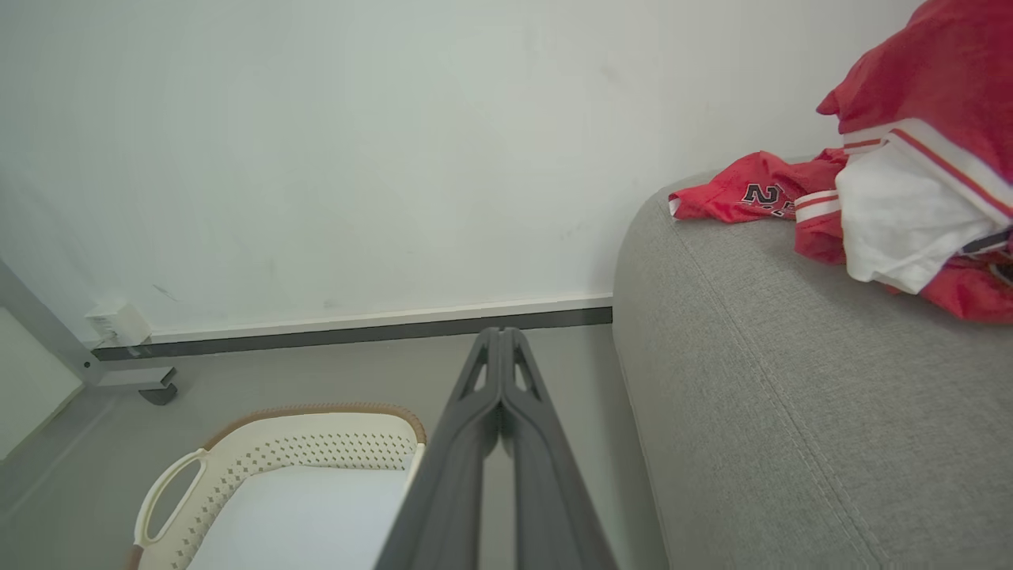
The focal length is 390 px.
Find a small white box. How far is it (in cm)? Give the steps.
Location: (117, 321)
Edge pixels: (104, 305), (136, 344)
Span in pixels = sqrt((136 - 104)**2 + (344 - 305)**2) = 50 px
Real span ~ 10.0 cm
Distance from the camera = focal length * real span / span in pixels = 390 * 10.0 / 50 = 78.0 cm
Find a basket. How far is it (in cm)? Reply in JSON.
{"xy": [346, 436], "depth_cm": 52.3}
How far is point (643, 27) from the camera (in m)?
0.471
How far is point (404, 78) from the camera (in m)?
0.524
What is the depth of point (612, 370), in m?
0.675
